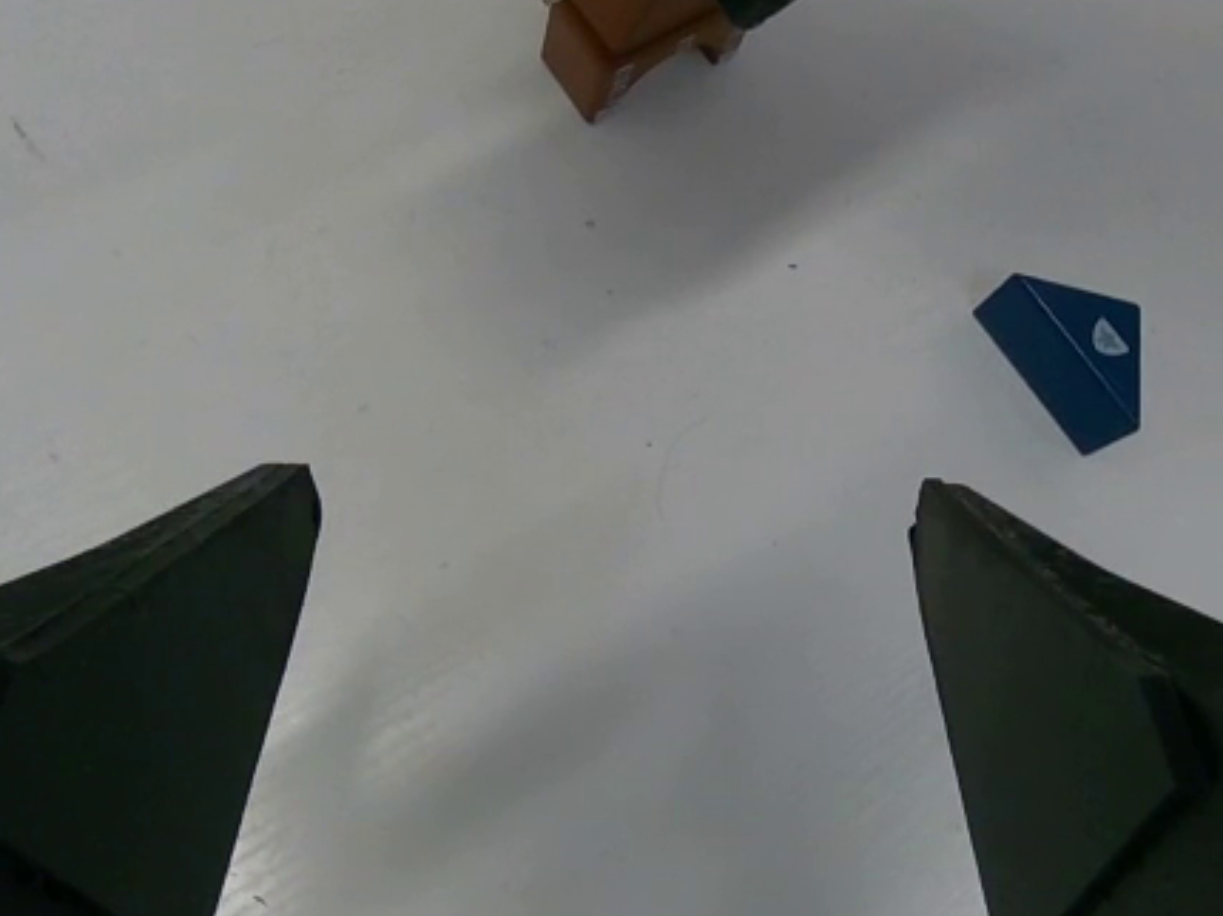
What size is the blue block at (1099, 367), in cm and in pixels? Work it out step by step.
Physical size: about 5.1 cm
Edge pixels: (1029, 277), (1139, 419)
Apparent size = sqrt((1139 - 1029)^2 + (419 - 277)^2) = 180 px
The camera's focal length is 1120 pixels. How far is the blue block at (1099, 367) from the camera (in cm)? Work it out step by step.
Distance from the camera = focal length * physical size / apparent size = 1120 * 5.1 / 180 = 31.7 cm
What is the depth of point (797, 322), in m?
0.340
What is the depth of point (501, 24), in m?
0.356
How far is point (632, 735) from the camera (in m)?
0.288
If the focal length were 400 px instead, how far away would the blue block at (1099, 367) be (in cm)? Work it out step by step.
Distance from the camera = focal length * physical size / apparent size = 400 * 5.1 / 180 = 11.3 cm
